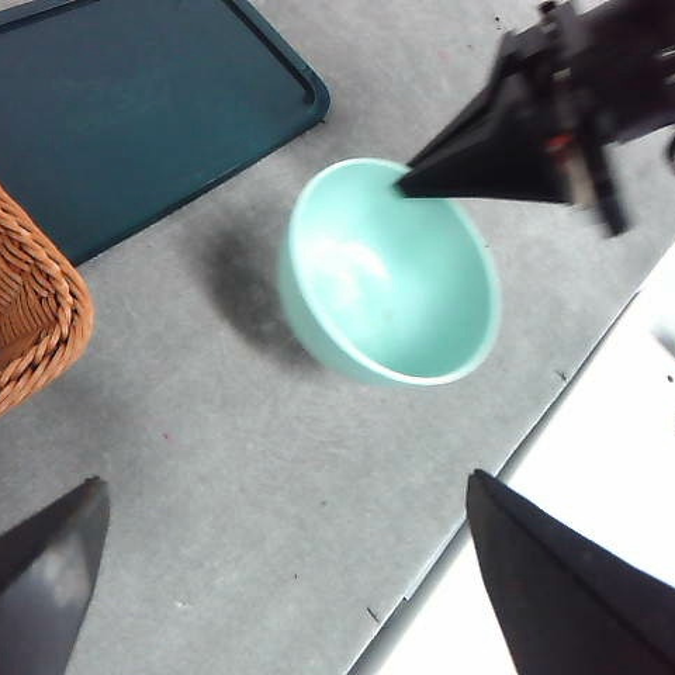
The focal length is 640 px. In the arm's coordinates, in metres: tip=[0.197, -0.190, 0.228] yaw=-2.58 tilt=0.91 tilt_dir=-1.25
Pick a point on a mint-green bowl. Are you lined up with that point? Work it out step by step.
Mint-green bowl: pixel (390, 291)
Going straight down, the gripper lands at: (159, 614)
Offset right in the image ≈ 0.116 m
Offset up in the image ≈ 0.179 m
Image right, in the arm's axes = (cos(yaw), sin(yaw)) = (cos(-2.58), sin(-2.58)) = (-0.846, -0.533)
Image up, in the arm's axes = (-sin(yaw), cos(yaw)) = (0.533, -0.846)
Move = offset right × image right + offset up × image up = 0.116 × (-0.846, -0.533) + 0.179 × (0.533, -0.846) = (-0.003, -0.213) m
Target = tip + move = (0.197, -0.190) + (-0.003, -0.213) = (0.194, -0.403) m
Length of the move = √((-0.003)² + (-0.213)²) = 0.213 m
Lined up (within 0.02 m)? 0.213 ≥ 0.02, so no
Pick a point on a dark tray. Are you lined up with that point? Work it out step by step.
Dark tray: pixel (108, 111)
Going straight down, the gripper lands at: (159, 614)
Offset right in the image ≈ -0.062 m
Offset up in the image ≈ 0.281 m
Image right, in the arm's axes = (cos(yaw), sin(yaw)) = (cos(-2.58), sin(-2.58)) = (-0.846, -0.533)
Image up, in the arm's axes = (-sin(yaw), cos(yaw)) = (0.533, -0.846)
Move = offset right × image right + offset up × image up = -0.062 × (-0.846, -0.533) + 0.281 × (0.533, -0.846) = (0.202, -0.205) m
Target = tip + move = (0.197, -0.190) + (0.202, -0.205) = (0.399, -0.395) m
Length of the move = √(0.202² + (-0.205)²) = 0.288 m
Lined up (within 0.02 m)? 0.288 ≥ 0.02, so no
